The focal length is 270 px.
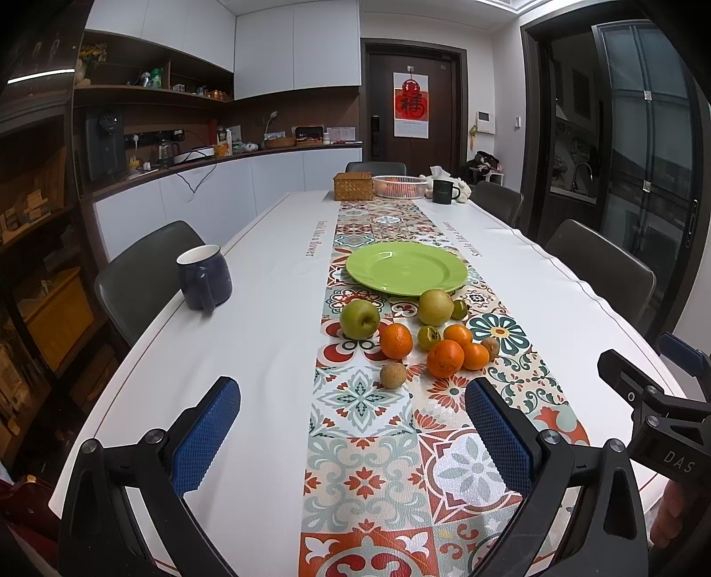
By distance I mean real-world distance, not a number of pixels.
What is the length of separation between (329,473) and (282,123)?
8.186 ft

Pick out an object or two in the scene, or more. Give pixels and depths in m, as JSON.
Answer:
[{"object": "white basket", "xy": [399, 185], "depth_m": 1.051}, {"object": "empty green plate", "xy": [407, 267], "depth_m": 0.500}, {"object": "wicker box", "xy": [353, 186], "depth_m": 1.027}, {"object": "dark blue mug", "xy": [205, 277], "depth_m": 0.354}, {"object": "black mug", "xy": [445, 192], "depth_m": 1.006}, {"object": "green apple", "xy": [360, 318], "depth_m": 0.316}]

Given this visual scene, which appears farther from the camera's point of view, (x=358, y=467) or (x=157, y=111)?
(x=157, y=111)

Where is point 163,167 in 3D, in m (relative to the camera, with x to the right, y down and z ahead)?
(-1.020, -0.722, 1.083)

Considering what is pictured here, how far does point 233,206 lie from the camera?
161.3cm

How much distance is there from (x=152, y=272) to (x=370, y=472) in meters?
0.536

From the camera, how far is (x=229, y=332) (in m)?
0.355

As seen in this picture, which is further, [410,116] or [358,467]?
[410,116]

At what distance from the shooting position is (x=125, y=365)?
280 millimetres

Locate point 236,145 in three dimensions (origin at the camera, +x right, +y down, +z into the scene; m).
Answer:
(-0.994, -1.345, 1.920)

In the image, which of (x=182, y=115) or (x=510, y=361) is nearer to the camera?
(x=510, y=361)

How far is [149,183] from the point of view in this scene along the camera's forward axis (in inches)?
32.36

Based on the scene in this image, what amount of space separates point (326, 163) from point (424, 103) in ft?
3.815

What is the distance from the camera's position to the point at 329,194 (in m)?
1.198

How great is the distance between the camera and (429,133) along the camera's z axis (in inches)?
84.79

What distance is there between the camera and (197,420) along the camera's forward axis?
0.240ft

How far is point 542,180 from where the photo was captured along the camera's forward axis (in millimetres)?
1580

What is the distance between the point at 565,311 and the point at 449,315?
25.8 centimetres
